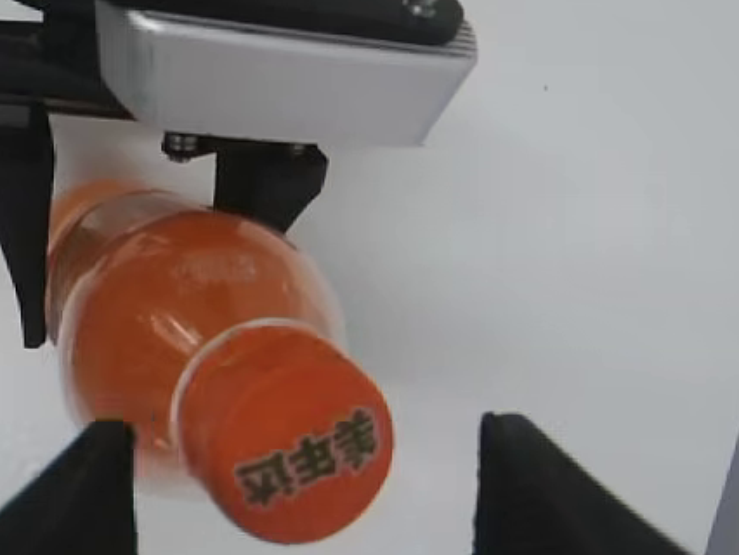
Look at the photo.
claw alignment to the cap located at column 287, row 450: left: 0.4 centimeters, up: 0.5 centimeters
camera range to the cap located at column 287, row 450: 12.0 centimeters
